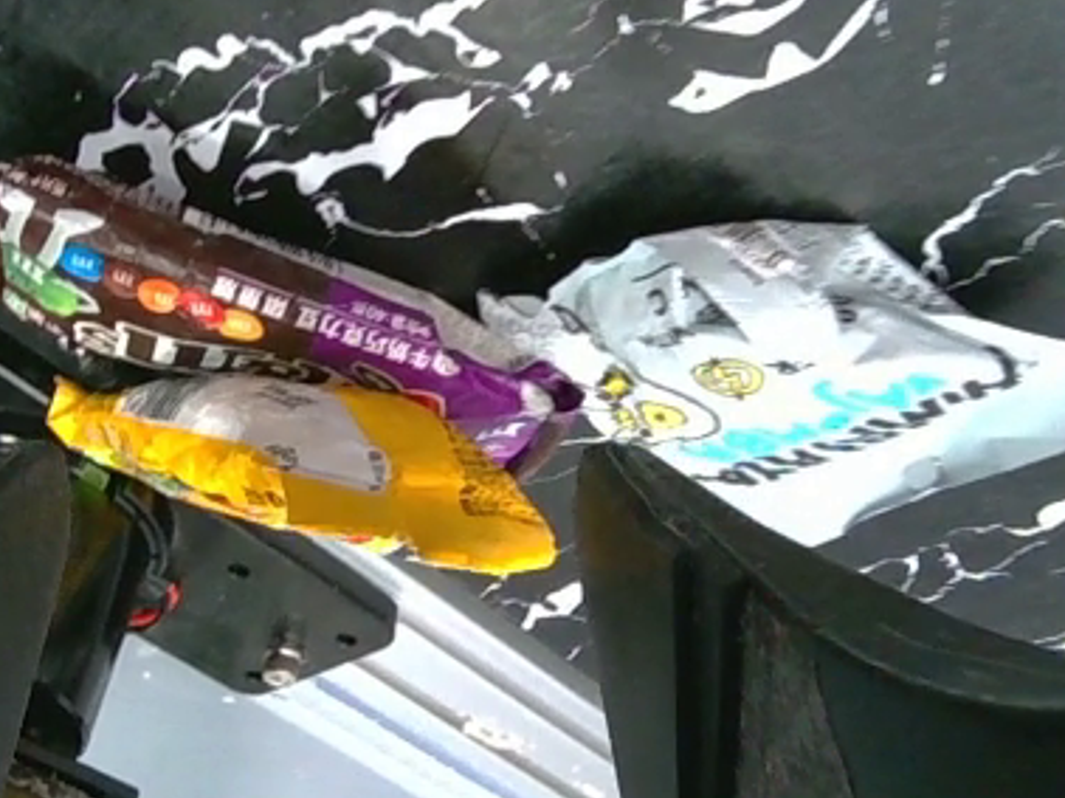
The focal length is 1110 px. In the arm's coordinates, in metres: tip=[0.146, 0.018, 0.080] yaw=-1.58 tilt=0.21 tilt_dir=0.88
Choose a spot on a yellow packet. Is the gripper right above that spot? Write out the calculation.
Yellow packet: at (283, 455)
Going straight down, the gripper lands at: (394, 156)
Offset right in the image ≈ -0.010 m
Offset up in the image ≈ -0.018 m
Image right, in the arm's axes = (cos(yaw), sin(yaw)) = (cos(-1.58), sin(-1.58)) = (-0.009, -1.000)
Image up, in the arm's axes = (-sin(yaw), cos(yaw)) = (1.000, -0.009)
Move = offset right * image right + offset up * image up = -0.010 * (-0.009, -1.000) + (-0.018) * (1.000, -0.009) = (-0.018, 0.010) m
Goal = tip + move = (0.146, 0.018) + (-0.018, 0.010) = (0.128, 0.028) m
Distance to move = sqrt((-0.018)^2 + 0.010^2) = 0.021 m
Lined up (within 0.02 m)? 0.021 >= 0.02, so no
